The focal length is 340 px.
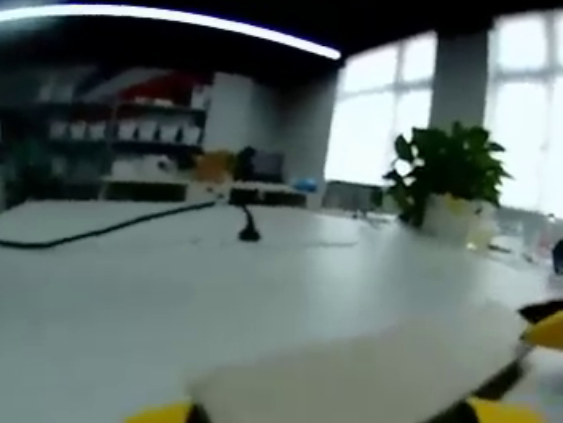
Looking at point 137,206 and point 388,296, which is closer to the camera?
point 388,296

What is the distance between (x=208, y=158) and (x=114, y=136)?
227.4 centimetres

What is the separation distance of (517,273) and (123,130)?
490.8 cm

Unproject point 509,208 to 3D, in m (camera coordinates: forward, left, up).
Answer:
(2.116, -1.710, 0.079)

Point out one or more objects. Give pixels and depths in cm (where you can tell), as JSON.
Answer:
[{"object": "flat beige cutlery case", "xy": [348, 398]}, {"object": "white table", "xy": [53, 312], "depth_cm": 20.7}, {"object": "potted plant", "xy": [453, 184], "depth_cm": 89.8}]

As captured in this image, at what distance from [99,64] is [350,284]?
17.304 ft

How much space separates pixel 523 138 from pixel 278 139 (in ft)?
12.901

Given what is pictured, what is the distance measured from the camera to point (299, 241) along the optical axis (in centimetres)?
58.7

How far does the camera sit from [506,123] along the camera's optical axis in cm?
221.2

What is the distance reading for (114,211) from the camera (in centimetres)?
74.2

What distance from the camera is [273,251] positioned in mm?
497

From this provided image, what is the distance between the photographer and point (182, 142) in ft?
15.617

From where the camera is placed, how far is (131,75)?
4.374 metres

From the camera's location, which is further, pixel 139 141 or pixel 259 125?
pixel 259 125

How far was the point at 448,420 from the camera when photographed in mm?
131

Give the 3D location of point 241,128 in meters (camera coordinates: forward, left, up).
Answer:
(5.162, 0.648, 1.310)

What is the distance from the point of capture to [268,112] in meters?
5.356

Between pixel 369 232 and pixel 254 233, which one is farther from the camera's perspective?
pixel 369 232
